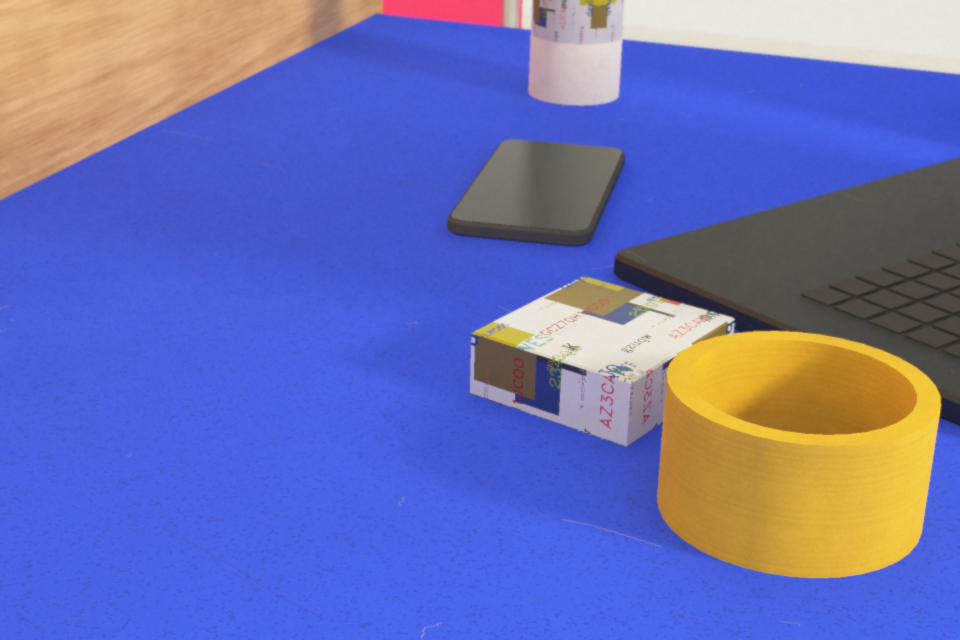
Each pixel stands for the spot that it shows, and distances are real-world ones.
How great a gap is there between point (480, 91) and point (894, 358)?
555 millimetres

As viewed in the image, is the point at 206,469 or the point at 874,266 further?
the point at 874,266

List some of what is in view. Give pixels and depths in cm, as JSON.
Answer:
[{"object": "phone", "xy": [539, 193], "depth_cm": 86.0}]

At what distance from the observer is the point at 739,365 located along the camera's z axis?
58.6 cm

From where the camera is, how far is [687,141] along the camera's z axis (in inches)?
38.83

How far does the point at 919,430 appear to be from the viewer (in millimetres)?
521

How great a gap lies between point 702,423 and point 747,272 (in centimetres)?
23.5

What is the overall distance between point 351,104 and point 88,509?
53.1 centimetres

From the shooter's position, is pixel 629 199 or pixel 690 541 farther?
pixel 629 199

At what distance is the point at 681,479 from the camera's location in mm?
543

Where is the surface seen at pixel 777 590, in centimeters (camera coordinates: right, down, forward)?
(9.5, 8.6, 52.0)

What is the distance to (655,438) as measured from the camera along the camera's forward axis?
617 millimetres

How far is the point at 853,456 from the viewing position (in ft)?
1.677

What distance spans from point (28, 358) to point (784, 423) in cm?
30.6

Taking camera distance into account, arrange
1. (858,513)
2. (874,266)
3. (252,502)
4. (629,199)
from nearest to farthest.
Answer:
1. (858,513)
2. (252,502)
3. (874,266)
4. (629,199)

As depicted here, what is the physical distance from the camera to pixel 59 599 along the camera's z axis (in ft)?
1.653

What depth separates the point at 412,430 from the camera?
618 mm

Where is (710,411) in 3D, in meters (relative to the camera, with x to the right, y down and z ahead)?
(0.075, 0.030, 0.529)
